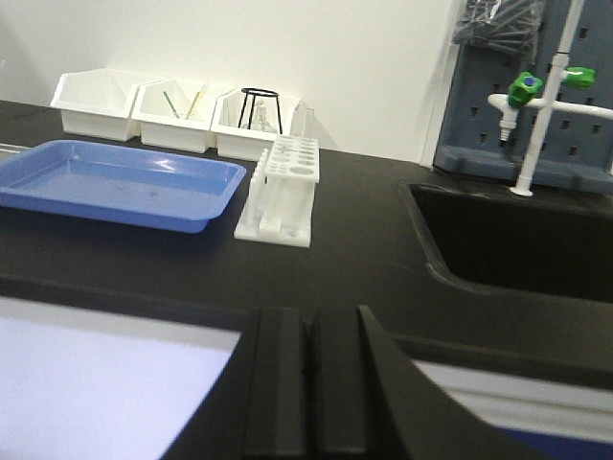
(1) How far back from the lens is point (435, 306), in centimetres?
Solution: 52.7
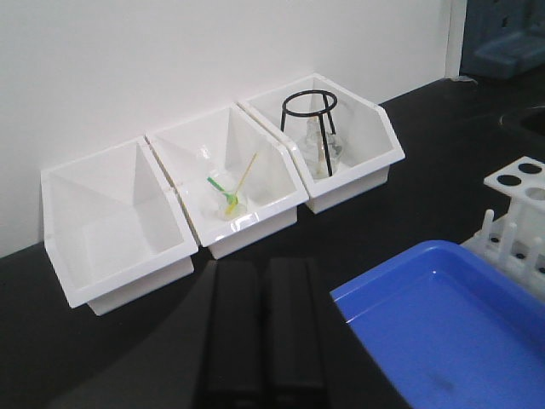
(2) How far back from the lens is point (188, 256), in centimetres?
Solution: 54.1
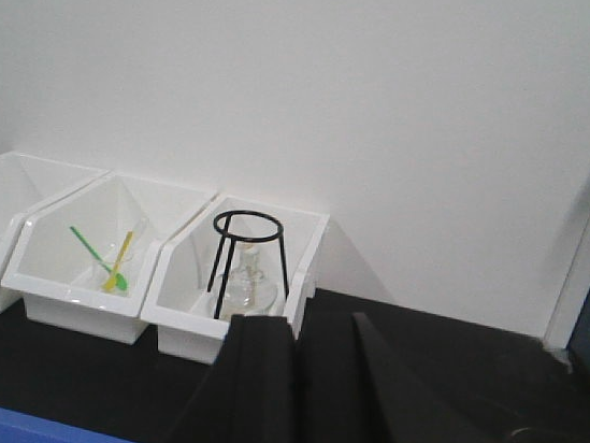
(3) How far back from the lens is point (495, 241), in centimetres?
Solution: 69.2
